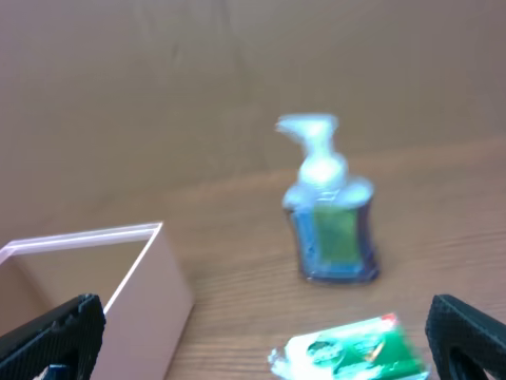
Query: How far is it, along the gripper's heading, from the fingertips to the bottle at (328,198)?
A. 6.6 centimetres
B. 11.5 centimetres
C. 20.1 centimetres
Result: C
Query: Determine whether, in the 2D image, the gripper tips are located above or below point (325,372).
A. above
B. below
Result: A
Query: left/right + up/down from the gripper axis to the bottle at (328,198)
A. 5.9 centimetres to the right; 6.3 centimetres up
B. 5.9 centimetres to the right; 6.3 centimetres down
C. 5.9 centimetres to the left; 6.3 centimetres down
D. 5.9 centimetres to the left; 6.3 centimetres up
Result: B
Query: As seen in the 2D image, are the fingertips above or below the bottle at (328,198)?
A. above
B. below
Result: B
